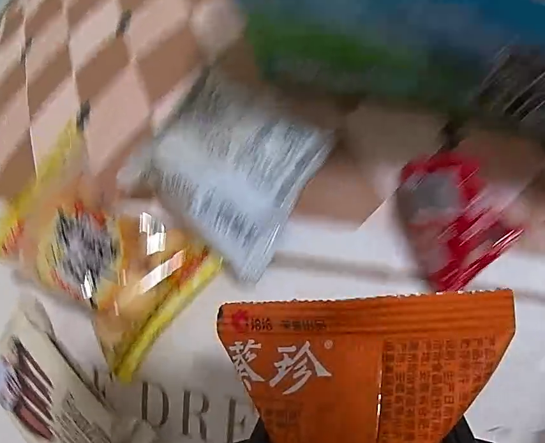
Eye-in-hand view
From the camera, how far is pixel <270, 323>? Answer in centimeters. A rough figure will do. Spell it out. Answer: Nine centimetres.
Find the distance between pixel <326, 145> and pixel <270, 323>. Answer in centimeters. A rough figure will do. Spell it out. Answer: Thirteen centimetres.
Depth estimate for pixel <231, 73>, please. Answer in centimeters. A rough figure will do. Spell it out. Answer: Twenty-two centimetres.
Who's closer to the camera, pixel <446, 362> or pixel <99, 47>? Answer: Pixel <446, 362>.
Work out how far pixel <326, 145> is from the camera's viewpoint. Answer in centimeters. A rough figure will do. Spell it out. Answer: Twenty centimetres.
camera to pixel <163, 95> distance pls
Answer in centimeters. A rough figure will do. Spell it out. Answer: Twenty-three centimetres.
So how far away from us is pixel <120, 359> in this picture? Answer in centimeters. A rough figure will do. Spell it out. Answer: Nineteen centimetres.
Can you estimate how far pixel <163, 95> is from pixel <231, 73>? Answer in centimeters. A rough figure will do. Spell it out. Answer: Four centimetres.
